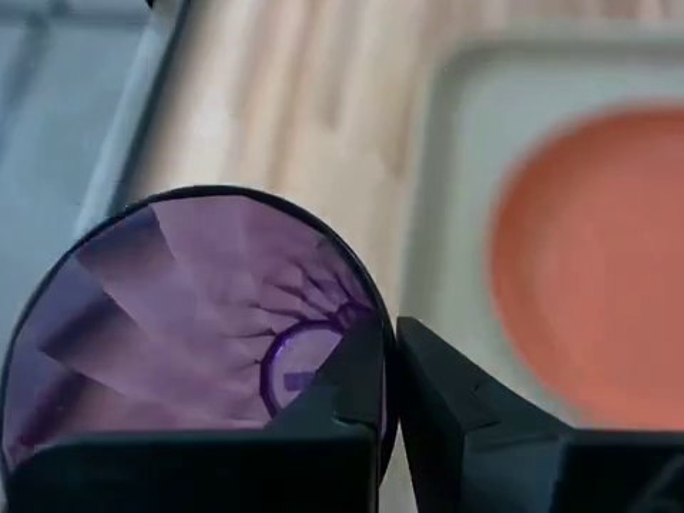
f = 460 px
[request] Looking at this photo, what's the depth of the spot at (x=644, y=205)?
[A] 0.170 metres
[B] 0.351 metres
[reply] B
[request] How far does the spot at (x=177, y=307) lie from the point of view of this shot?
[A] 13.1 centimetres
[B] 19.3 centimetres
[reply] A
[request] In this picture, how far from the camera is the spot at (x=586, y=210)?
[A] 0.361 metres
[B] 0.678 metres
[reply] A
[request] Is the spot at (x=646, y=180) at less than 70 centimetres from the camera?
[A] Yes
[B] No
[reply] A
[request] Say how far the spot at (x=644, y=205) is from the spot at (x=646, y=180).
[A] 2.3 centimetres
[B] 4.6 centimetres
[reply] A
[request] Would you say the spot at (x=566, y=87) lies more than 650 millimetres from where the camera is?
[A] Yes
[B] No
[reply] B
